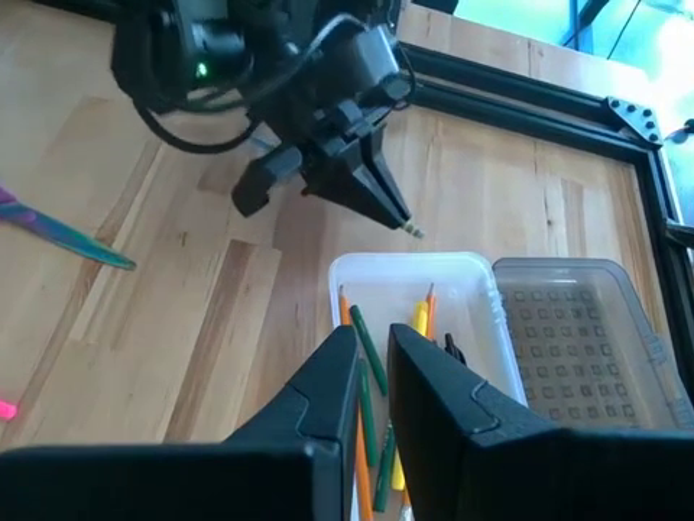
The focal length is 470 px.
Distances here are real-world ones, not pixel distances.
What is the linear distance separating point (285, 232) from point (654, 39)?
2754 millimetres

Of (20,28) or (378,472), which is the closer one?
(378,472)

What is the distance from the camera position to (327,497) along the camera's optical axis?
47 millimetres

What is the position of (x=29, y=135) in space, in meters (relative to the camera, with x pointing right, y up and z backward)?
(-0.280, 0.110, -0.396)

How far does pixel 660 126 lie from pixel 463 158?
0.248m

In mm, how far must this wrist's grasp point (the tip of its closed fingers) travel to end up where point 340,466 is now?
51

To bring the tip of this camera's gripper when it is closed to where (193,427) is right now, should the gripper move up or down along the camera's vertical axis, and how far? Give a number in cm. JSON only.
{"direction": "down", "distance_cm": 9.5}

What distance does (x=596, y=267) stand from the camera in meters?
0.426

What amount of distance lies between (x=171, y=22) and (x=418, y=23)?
1.317 feet

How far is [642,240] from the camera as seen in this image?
0.491 metres

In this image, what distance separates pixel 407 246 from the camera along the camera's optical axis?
0.425 meters

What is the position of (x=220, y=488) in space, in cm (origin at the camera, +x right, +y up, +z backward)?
(-1.0, -1.7, -3.5)

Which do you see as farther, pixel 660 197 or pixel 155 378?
pixel 660 197

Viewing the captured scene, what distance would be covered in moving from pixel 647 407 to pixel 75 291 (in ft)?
1.513

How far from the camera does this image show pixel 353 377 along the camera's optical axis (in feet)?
0.259

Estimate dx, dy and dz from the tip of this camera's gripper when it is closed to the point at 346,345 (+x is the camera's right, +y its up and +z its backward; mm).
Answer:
(-5, 3, 18)

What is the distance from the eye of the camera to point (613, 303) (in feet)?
1.397

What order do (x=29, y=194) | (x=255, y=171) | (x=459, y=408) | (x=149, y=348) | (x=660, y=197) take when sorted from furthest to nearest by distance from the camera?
(x=660, y=197) → (x=29, y=194) → (x=149, y=348) → (x=255, y=171) → (x=459, y=408)

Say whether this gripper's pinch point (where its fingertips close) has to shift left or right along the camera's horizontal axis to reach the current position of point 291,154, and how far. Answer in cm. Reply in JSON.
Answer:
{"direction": "left", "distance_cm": 4.2}

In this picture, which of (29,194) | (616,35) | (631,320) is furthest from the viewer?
(616,35)

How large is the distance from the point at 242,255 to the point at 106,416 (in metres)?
0.154

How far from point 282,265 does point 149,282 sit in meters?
0.105

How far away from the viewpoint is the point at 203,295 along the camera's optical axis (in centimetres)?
36.0

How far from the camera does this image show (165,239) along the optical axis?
0.376 m

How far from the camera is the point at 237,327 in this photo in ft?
1.161

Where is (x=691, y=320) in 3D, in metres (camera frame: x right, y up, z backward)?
(0.310, -0.054, -0.432)

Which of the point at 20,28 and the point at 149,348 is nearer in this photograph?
the point at 149,348
